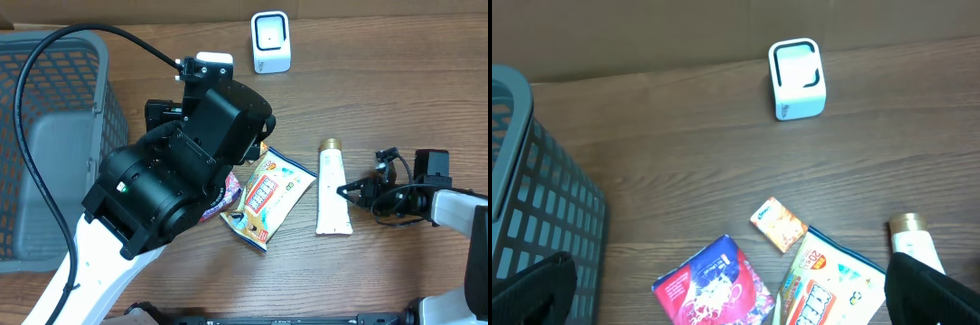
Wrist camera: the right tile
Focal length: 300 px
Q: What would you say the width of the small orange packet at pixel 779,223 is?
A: roughly 0.073 meters
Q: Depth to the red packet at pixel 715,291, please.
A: roughly 0.399 meters
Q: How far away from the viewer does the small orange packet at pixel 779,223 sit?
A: roughly 0.458 meters
